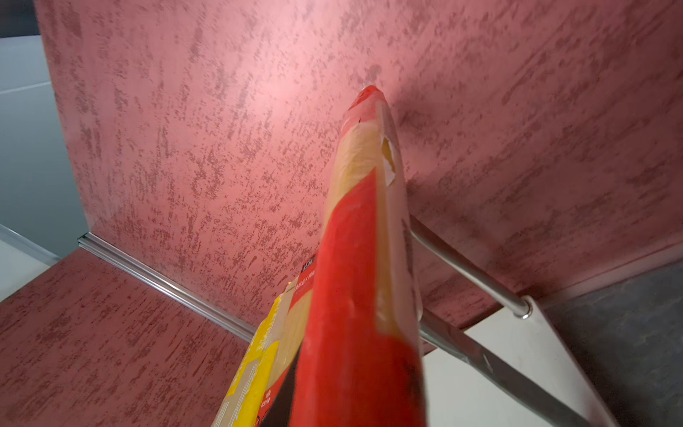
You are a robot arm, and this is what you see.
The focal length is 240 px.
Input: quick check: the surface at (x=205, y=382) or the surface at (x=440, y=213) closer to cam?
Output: surface at (x=205, y=382)
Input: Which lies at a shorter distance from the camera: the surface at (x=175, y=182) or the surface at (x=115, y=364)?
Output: surface at (x=175, y=182)
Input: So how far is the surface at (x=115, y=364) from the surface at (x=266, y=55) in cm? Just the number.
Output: 82.9
